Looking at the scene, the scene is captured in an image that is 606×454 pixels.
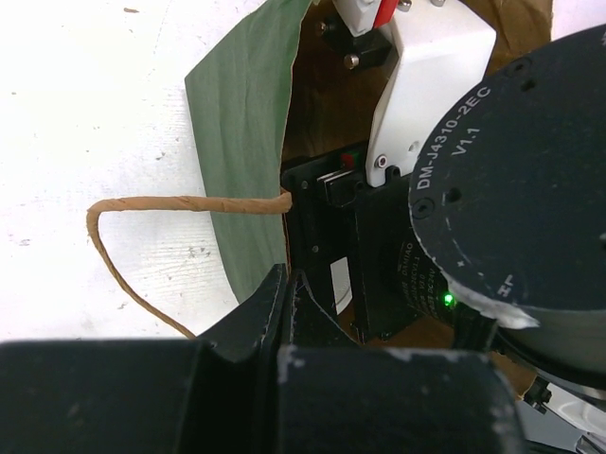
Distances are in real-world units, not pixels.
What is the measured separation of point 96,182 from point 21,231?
0.079 meters

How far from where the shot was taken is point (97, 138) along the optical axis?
0.342 meters

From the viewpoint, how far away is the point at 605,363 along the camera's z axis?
0.232ft

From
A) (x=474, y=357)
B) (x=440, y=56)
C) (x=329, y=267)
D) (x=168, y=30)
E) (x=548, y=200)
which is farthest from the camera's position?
(x=168, y=30)

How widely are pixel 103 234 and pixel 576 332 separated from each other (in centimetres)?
38.1

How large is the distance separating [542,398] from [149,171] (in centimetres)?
47.9

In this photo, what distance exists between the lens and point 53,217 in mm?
342

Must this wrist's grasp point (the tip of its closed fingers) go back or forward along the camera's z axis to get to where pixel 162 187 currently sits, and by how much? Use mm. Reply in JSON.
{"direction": "forward", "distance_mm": 219}

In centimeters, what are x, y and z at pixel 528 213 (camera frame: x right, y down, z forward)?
(4.3, -0.3, 6.9)

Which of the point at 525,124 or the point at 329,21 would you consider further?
the point at 329,21

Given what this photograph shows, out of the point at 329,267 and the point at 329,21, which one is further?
the point at 329,267

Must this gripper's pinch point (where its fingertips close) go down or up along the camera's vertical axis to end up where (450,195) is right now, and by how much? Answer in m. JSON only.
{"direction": "up", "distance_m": 0.025}

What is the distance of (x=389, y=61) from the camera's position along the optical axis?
134 millimetres

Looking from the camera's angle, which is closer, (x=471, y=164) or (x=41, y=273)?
(x=471, y=164)

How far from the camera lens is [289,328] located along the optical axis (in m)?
0.085

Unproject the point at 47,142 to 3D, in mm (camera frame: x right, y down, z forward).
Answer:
(-227, -80, 330)

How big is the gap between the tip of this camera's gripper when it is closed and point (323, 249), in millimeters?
25

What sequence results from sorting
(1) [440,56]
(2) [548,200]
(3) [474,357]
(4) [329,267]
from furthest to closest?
(4) [329,267], (1) [440,56], (2) [548,200], (3) [474,357]

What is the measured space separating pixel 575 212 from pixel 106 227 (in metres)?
0.377

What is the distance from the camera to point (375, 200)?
0.498 ft

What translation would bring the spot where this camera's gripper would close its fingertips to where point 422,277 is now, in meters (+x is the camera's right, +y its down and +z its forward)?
(0.052, 0.001, -0.005)

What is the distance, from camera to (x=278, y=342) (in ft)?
0.253

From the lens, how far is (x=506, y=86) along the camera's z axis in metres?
0.083

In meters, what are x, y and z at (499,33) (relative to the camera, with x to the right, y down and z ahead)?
(0.087, -0.087, 0.162)

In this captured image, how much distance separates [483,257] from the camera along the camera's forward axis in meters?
0.072

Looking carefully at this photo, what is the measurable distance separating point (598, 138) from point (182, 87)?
35.7cm
